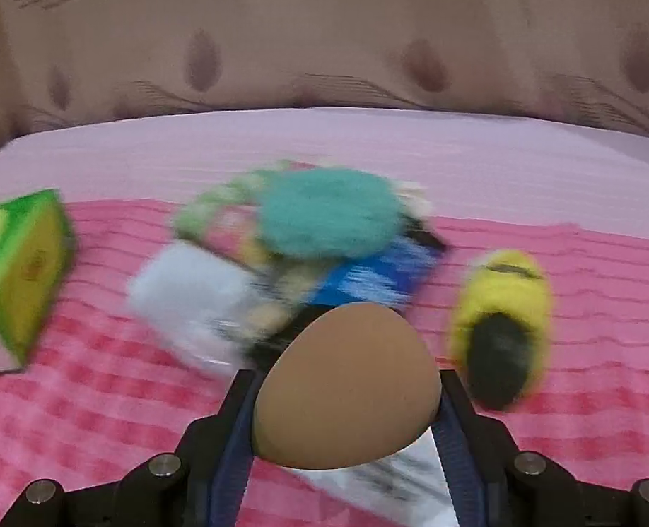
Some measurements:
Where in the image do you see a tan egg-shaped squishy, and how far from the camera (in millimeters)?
[346, 383], 96 mm
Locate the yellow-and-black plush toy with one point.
[505, 320]
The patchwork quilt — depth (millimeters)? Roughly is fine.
The camera can't see the patchwork quilt from here.
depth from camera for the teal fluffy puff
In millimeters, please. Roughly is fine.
Its depth is about 231 mm.
